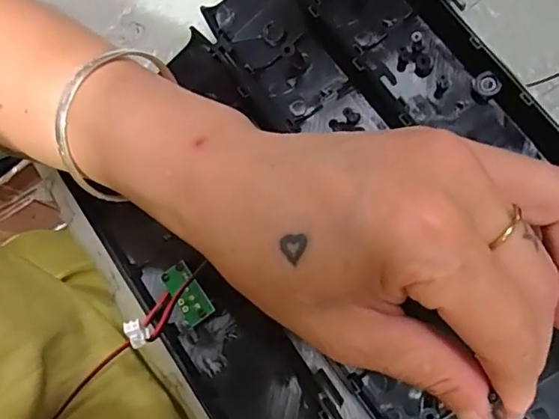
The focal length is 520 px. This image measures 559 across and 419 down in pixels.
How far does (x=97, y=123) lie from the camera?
17.7cm

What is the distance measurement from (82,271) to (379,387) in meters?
0.216

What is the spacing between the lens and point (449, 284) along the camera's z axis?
12.3 centimetres

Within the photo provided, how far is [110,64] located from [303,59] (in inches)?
4.83

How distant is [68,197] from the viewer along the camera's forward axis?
29.2cm

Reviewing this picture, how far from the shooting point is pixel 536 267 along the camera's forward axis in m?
0.140

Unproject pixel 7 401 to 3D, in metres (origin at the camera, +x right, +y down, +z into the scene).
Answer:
(-0.096, 0.068, 0.184)

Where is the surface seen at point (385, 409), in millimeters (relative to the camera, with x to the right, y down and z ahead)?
(52, 98, 254)

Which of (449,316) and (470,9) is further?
(470,9)

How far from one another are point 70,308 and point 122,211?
0.191 feet

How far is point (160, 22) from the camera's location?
0.302 meters

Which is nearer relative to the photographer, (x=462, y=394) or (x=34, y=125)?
(x=462, y=394)

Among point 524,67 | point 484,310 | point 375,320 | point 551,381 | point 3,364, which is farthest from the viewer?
point 524,67

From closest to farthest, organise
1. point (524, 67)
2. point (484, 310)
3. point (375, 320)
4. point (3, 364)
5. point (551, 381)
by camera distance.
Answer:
point (484, 310), point (375, 320), point (3, 364), point (551, 381), point (524, 67)

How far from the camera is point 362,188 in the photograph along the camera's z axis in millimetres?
133

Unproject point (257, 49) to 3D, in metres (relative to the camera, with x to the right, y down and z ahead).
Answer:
(-0.012, -0.087, 0.284)

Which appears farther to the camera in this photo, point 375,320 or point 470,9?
point 470,9

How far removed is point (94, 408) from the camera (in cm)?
23.5

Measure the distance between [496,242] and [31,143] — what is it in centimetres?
17.3

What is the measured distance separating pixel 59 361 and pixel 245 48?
18.3 centimetres

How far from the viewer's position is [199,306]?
0.827ft

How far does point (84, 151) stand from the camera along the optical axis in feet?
0.602

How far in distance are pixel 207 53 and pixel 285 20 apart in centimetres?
4.6
